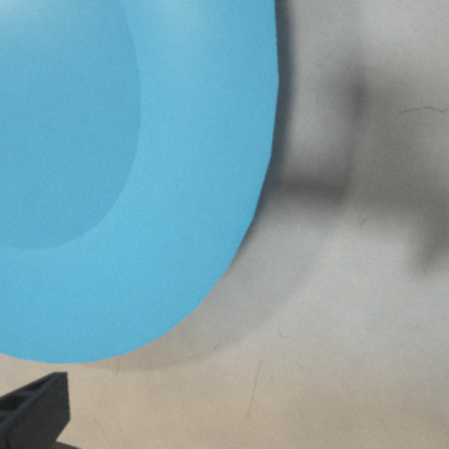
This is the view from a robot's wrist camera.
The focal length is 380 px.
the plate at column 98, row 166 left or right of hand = left
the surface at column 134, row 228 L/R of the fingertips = left
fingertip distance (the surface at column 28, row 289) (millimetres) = 131
